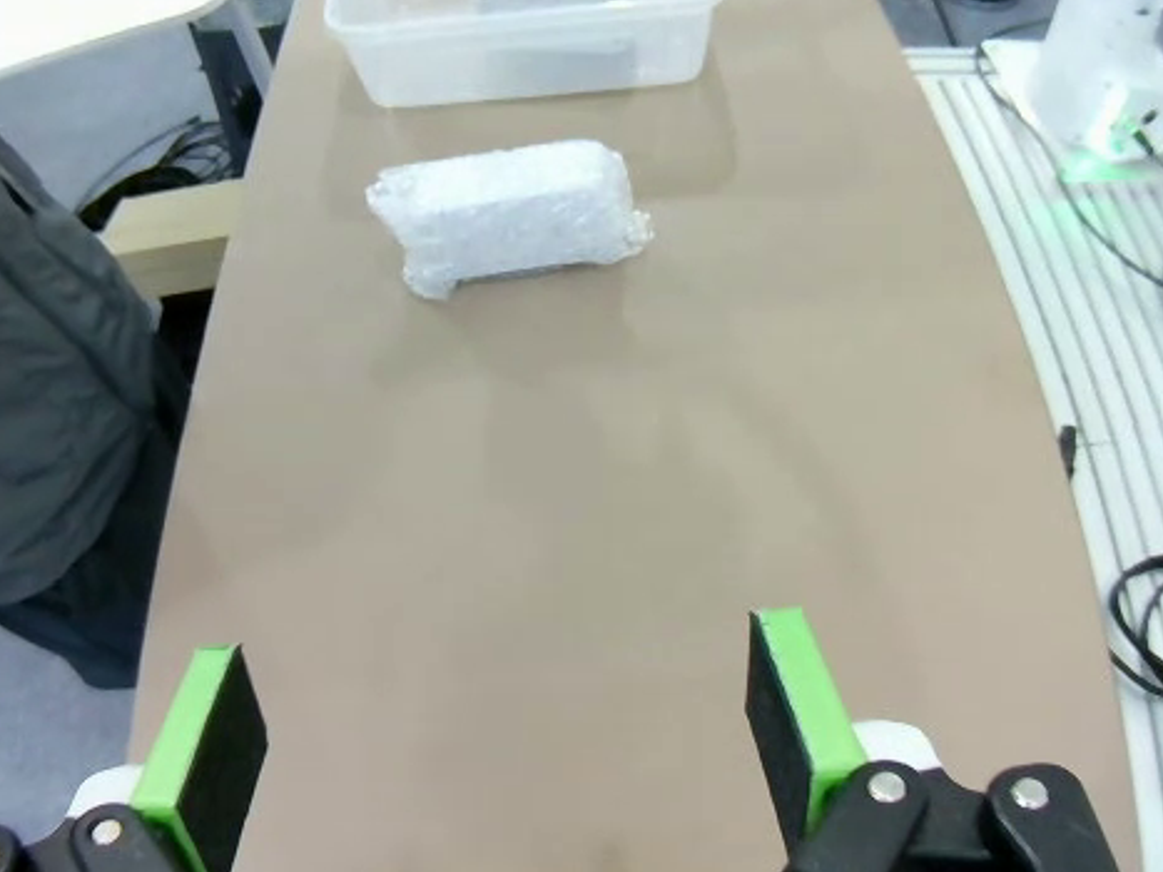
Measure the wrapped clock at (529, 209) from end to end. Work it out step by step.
Physical size ~ 16.3 cm
Opposite edges: (395, 238), (631, 187)
Size in the image = sqrt((631 - 395)**2 + (238 - 187)**2) = 241 px
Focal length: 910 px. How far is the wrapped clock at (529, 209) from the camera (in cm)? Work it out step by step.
Depth = focal length * physical size / size in the image = 910 * 16.3 / 241 = 61.5 cm
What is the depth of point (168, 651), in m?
0.530
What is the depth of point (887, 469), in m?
0.529
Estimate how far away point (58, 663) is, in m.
1.489
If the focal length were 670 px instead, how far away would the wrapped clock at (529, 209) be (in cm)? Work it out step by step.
Depth = focal length * physical size / size in the image = 670 * 16.3 / 241 = 45.3 cm
